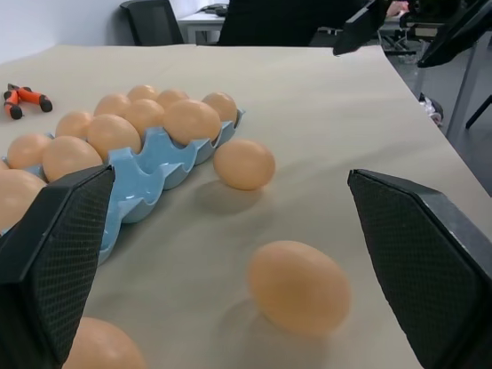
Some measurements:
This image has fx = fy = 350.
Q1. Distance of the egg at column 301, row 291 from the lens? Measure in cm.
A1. 15.4 cm.

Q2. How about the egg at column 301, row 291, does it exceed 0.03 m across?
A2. Yes.

